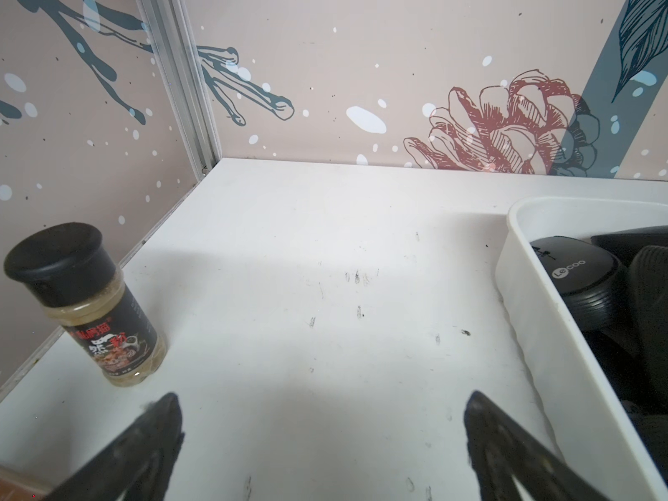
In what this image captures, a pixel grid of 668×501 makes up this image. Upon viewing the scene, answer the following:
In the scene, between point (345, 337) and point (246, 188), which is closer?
point (345, 337)

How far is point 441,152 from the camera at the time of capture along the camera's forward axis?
446 millimetres

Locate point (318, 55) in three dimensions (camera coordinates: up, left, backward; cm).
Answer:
(25.5, 2.2, -38.6)

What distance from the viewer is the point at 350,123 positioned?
0.437m

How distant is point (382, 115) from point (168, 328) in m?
0.381

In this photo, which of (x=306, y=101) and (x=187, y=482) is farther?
(x=306, y=101)

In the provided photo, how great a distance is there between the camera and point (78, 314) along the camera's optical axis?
14.7 centimetres

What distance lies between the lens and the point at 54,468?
0.160 metres

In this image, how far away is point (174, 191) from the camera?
0.435m

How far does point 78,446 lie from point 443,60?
507mm

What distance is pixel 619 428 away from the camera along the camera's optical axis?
12.0 cm

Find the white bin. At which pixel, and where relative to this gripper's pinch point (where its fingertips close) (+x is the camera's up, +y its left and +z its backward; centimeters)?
(531, 330), offset (0.0, -13.3, -9.5)

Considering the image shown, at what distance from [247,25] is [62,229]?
0.359 meters

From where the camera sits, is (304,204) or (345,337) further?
(304,204)

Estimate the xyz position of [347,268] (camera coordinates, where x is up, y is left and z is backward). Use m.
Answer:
(-0.016, -0.012, -0.276)

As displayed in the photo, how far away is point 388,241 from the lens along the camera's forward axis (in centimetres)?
30.3

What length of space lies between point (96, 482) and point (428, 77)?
18.26 inches

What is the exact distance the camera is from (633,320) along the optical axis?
0.161 metres
